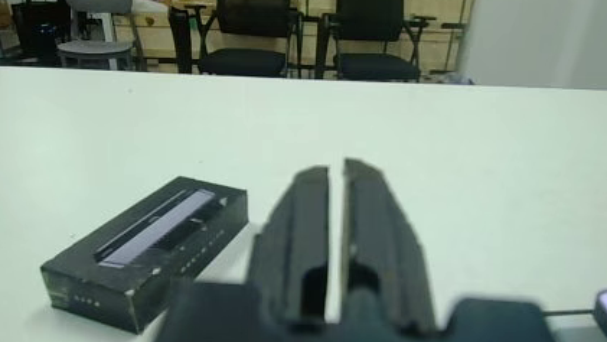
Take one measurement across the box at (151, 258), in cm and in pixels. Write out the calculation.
Real span ≈ 11.5 cm
Edge pixels: (71, 311), (245, 197)
Apparent span = sqrt((245 - 71)^2 + (311 - 197)^2) = 208 px
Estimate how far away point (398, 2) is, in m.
1.984
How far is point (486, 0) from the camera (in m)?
2.033
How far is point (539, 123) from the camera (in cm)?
51.5
